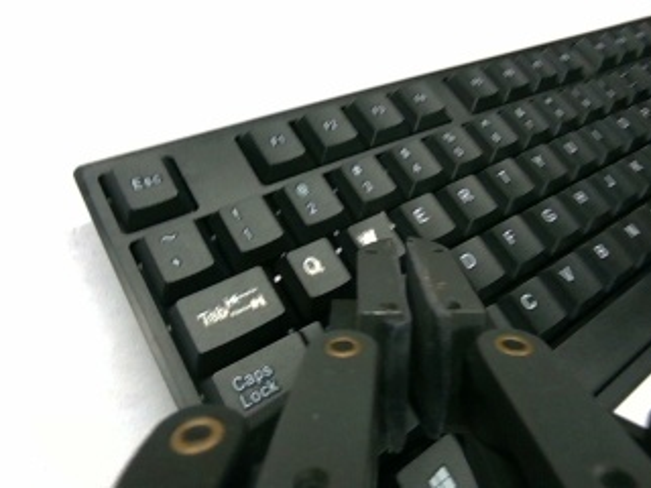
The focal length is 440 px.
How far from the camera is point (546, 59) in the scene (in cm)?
18.5

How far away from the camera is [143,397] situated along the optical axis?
113 millimetres

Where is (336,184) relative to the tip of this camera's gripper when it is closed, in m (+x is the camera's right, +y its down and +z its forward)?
(-0.016, -0.025, 0.020)

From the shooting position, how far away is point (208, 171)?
12.6 cm

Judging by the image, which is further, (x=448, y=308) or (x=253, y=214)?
(x=253, y=214)

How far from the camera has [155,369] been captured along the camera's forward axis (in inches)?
4.58

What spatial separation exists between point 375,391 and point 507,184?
0.344ft

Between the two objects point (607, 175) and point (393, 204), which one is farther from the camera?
point (607, 175)

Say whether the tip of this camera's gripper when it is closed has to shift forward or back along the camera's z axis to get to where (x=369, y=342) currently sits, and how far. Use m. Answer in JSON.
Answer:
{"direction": "back", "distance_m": 0.043}

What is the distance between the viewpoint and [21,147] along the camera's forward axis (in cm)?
14.2

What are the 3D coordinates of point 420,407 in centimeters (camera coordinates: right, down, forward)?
(1.8, 3.1, 8.2)

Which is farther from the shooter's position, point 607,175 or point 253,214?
point 607,175

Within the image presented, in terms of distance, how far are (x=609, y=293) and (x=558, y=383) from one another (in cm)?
9.8

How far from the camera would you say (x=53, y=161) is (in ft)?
0.463

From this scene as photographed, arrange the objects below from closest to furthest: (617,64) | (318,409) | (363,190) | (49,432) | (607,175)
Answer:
(318,409) < (49,432) < (363,190) < (607,175) < (617,64)

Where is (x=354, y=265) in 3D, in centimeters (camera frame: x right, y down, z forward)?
(0.8, 0.6, 11.8)

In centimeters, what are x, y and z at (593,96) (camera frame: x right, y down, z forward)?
(11.3, -6.2, 17.6)

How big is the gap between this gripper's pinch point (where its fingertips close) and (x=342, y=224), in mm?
24

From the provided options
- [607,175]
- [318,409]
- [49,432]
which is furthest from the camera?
[607,175]

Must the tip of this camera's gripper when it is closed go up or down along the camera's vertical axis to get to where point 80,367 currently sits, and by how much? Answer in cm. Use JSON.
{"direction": "down", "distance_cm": 2.3}

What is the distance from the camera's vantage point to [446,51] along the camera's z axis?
21.0 centimetres

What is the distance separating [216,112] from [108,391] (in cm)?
9.9

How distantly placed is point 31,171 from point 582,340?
169 mm

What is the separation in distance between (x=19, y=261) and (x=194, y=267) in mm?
51

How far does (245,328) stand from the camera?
4.10 inches

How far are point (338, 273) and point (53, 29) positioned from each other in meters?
0.144

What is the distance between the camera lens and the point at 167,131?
0.155 meters
